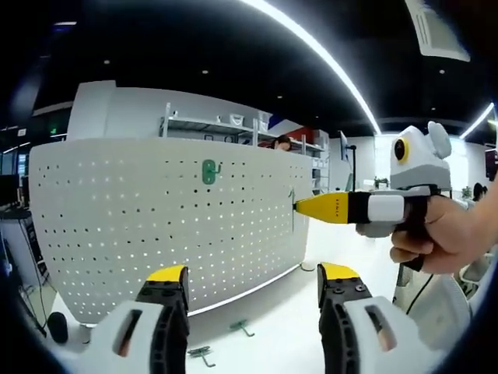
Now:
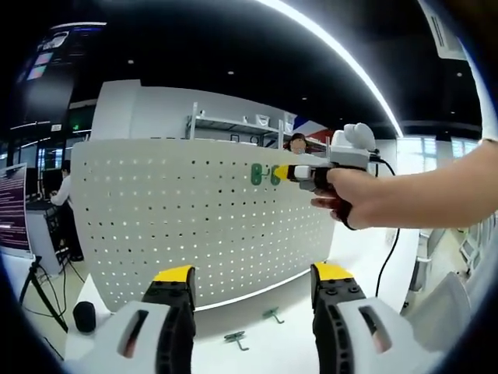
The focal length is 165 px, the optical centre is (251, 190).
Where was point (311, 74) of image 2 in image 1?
[287, 72]
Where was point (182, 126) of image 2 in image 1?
[156, 127]
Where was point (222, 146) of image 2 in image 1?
[170, 142]
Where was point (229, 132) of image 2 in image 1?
[202, 132]
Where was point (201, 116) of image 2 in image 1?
[174, 117]
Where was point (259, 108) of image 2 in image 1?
[233, 108]
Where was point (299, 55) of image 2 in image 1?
[275, 53]
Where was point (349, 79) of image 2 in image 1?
[326, 77]
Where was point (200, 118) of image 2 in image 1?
[173, 118]
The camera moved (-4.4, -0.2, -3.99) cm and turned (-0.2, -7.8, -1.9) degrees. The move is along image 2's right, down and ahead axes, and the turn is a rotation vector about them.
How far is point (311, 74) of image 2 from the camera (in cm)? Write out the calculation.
Same point in image 1: (287, 72)
Lens distortion: too large to triangulate
Estimated depth ≈ 219.2 cm
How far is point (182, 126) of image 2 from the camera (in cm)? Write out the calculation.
Same point in image 1: (156, 127)
Lens distortion: too large to triangulate
Estimated depth ≈ 249.6 cm
